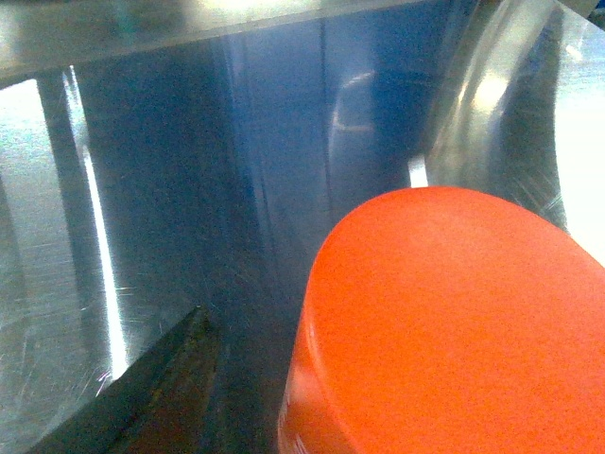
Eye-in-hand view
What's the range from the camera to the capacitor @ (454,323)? Approximately 5.7 cm.
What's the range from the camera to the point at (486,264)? Approximately 6.2 cm.
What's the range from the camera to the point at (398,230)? Approximately 6.6 cm.
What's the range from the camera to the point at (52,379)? Approximately 11.9 cm.
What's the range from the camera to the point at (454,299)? Approximately 5.8 cm.
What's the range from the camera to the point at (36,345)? Approximately 12.6 cm.
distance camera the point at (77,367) Its depth is about 12.2 cm.
